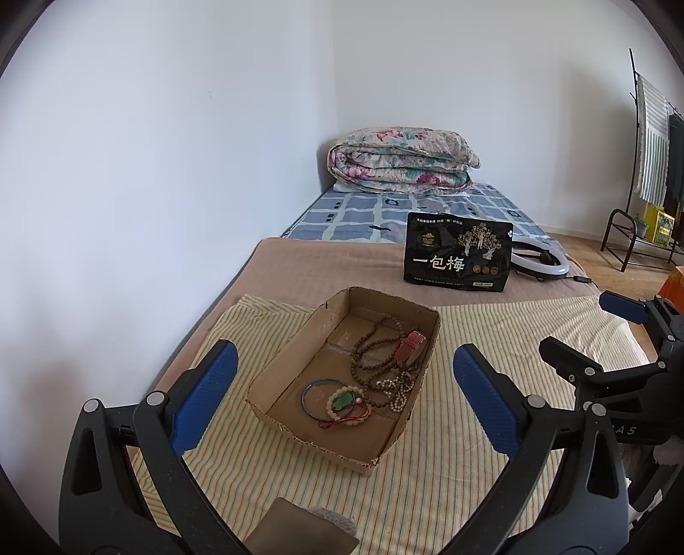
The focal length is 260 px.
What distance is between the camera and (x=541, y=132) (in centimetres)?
123.3

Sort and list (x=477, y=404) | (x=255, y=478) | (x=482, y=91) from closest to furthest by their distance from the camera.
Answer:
(x=477, y=404), (x=255, y=478), (x=482, y=91)

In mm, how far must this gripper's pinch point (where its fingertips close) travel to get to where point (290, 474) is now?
233

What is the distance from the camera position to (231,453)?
0.811 feet

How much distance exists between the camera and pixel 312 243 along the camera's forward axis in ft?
2.394

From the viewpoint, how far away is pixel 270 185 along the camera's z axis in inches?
29.74

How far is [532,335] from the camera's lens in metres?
0.382

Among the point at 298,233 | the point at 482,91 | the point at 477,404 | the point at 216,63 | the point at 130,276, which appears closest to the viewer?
the point at 477,404

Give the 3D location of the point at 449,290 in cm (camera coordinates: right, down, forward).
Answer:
(22.6, 4.5, 53.0)

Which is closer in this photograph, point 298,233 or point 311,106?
point 298,233

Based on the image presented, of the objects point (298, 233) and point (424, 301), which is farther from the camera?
point (298, 233)

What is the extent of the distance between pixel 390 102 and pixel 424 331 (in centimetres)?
152.1

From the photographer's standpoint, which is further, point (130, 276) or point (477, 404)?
point (130, 276)

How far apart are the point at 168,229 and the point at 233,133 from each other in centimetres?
29.2

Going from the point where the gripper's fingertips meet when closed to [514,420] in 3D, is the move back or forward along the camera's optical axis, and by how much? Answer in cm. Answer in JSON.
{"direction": "back", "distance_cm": 7.5}

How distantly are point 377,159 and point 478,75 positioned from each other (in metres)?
0.995

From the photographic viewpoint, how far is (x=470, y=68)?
1.156m

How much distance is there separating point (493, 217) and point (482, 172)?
2.516 ft

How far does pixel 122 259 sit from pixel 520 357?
2.112 ft

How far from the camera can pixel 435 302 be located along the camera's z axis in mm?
497

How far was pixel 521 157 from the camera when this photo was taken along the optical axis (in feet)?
4.506

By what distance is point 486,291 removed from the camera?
0.516 m

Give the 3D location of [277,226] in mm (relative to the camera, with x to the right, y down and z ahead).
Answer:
(-213, -139, 830)

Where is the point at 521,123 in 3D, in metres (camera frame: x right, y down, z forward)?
(1.186, -0.975, 1.253)

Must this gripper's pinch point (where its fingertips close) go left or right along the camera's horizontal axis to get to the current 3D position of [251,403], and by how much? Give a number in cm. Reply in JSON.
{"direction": "left", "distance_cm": 10.1}

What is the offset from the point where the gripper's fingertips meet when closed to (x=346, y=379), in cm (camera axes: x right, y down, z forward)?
(0.6, 12.1, 21.9)

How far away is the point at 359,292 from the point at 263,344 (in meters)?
0.182
